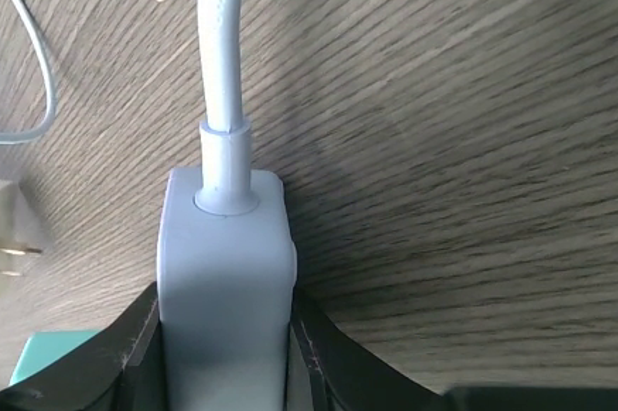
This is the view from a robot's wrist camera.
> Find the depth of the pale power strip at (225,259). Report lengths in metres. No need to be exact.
0.11 m.
